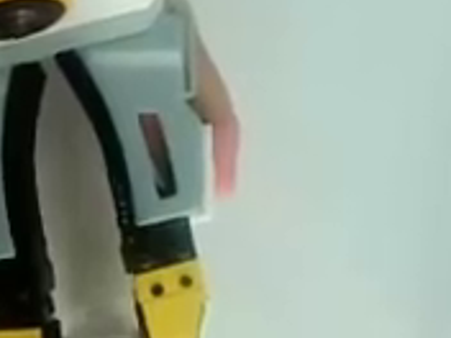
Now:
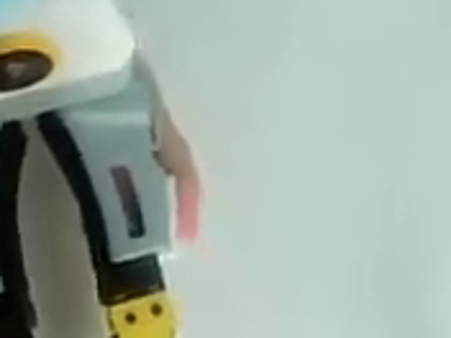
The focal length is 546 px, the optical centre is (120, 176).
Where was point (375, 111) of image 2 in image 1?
[431, 55]
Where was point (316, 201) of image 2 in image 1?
[362, 153]
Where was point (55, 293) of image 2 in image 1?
[75, 251]
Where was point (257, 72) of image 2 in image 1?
[304, 6]
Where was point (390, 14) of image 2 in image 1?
out of view
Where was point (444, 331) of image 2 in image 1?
out of view
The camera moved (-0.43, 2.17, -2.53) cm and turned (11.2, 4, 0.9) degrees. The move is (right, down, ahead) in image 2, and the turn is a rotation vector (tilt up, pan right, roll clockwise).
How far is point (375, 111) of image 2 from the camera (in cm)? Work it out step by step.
Same point in image 1: (431, 55)
Lens distortion: too large to triangulate
Depth by eye ~ 28.3 cm
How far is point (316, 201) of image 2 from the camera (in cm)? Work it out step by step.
Same point in image 1: (362, 153)
Lens distortion: too large to triangulate
Depth by eye ~ 26.8 cm
